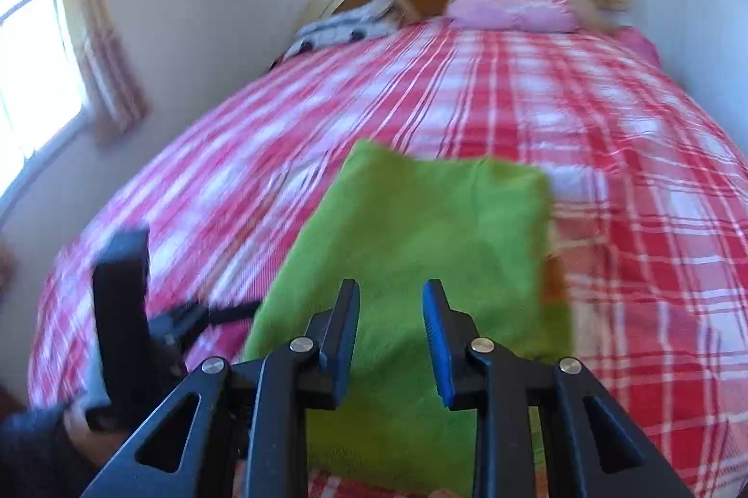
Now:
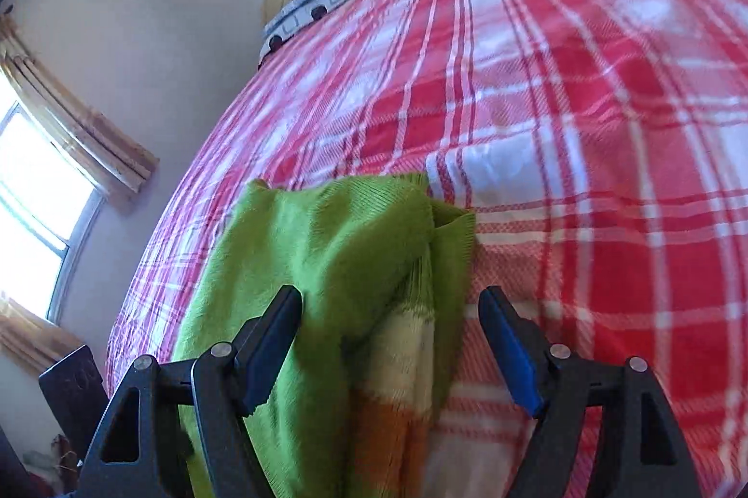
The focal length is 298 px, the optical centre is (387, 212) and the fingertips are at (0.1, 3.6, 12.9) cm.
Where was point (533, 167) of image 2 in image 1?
[581, 185]
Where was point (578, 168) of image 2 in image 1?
[602, 189]
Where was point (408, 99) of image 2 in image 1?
[492, 133]
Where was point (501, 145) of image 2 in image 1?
[565, 170]
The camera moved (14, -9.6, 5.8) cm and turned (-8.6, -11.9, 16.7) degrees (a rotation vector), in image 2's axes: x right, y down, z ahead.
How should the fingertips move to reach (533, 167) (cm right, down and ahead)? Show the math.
Match in image 1: (581, 185)
Lens distortion: too large to triangulate
Estimated depth ~ 13.5 cm
Right of the camera ~ 7.3 cm
Down from the camera ~ -2.2 cm
Offset = (right, down, depth) - fingertips = (7.3, -2.2, 13.5) - (0.1, 3.6, 12.9) = (7.2, -5.8, 0.6) cm
Between the fingers? no
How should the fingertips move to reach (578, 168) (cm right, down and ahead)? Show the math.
Match in image 1: (602, 189)
Lens distortion: too large to triangulate
Estimated depth ~ 11.8 cm
Right of the camera ~ 9.0 cm
Down from the camera ~ -2.0 cm
Offset = (right, down, depth) - fingertips = (9.0, -2.0, 11.8) - (0.1, 3.6, 12.9) = (8.9, -5.6, -1.1) cm
Between the fingers? no
